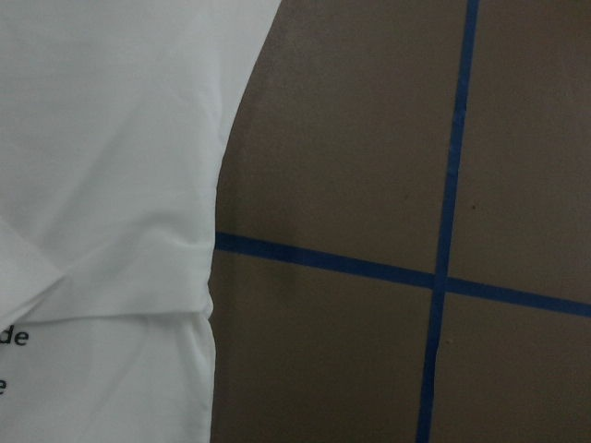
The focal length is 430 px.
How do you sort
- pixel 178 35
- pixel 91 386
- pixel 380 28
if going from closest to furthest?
pixel 91 386, pixel 178 35, pixel 380 28

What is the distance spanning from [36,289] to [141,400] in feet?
0.243

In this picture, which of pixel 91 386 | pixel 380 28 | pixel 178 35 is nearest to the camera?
pixel 91 386

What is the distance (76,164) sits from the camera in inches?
8.33

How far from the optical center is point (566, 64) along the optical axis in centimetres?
34.5

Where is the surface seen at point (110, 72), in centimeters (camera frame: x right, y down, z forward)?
(-9.7, -7.7, 22.1)

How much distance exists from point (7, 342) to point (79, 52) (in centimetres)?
14.7

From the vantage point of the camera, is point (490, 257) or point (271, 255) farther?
point (490, 257)

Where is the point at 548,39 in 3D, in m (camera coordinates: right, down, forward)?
(0.202, -0.145, 0.341)

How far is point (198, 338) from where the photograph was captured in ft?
0.735

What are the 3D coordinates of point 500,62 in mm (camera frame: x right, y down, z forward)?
(153, -119, 321)

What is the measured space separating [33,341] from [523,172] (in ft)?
1.079

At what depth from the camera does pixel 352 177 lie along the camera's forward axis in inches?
10.61

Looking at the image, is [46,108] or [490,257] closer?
[46,108]

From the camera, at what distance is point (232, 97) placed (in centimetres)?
24.8

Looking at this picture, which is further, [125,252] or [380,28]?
[380,28]

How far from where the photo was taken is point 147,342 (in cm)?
21.7

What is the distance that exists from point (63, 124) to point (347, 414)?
0.732 feet

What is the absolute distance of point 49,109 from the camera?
21.1cm

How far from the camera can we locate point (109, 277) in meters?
0.211

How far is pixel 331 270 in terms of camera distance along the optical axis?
0.258m

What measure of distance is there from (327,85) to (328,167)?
0.173 ft

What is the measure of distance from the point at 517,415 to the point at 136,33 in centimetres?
34.2
